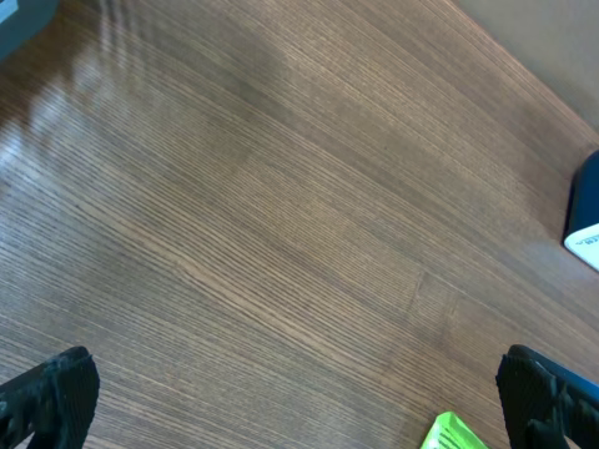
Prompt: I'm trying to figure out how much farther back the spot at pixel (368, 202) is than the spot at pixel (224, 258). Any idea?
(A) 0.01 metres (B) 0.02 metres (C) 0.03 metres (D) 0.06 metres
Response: (D) 0.06 metres

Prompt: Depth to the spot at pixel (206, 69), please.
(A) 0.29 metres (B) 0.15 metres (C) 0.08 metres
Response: (A) 0.29 metres

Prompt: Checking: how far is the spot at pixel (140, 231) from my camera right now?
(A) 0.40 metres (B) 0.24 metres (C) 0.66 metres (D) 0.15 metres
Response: (B) 0.24 metres

